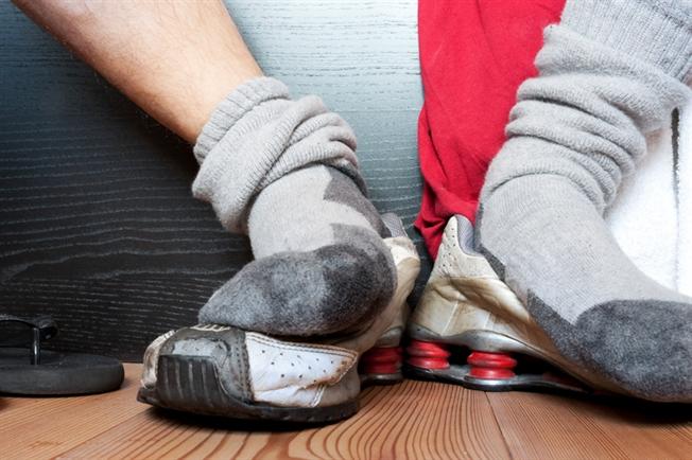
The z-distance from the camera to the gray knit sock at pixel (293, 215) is 84 cm.
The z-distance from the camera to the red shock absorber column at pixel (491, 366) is 93 cm.
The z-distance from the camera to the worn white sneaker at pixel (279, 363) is 75 cm.
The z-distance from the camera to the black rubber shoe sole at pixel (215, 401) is 73 cm.
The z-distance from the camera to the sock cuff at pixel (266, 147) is 86 cm.
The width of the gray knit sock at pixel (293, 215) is 10 cm.
